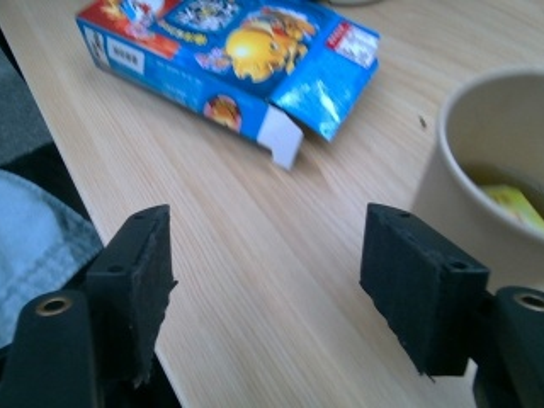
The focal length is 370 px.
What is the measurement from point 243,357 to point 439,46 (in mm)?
253

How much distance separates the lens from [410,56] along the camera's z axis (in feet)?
0.90

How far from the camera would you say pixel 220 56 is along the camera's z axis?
0.731 ft

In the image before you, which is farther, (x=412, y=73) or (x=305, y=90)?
(x=412, y=73)

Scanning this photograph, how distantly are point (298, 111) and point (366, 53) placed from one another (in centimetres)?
6.8

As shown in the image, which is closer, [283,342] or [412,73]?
[283,342]

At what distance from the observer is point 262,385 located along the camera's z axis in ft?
0.53

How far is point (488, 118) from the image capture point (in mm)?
154

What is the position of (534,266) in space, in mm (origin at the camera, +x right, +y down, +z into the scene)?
(82, 19, 124)

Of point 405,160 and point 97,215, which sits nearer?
point 97,215

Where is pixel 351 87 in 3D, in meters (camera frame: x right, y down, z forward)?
(0.047, -0.070, 0.228)

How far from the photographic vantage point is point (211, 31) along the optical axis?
23.3 centimetres

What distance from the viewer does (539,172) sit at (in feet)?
0.54

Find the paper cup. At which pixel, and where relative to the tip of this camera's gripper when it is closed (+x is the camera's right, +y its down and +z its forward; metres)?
[522, 196], offset (0.110, -0.010, 0.057)

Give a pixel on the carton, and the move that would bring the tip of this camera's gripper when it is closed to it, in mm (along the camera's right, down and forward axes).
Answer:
(225, 51), offset (-27, -100, 112)

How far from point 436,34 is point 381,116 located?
0.10m

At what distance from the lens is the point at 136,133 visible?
23.6 cm

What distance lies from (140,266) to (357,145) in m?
0.18

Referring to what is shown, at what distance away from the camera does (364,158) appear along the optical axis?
0.22 meters
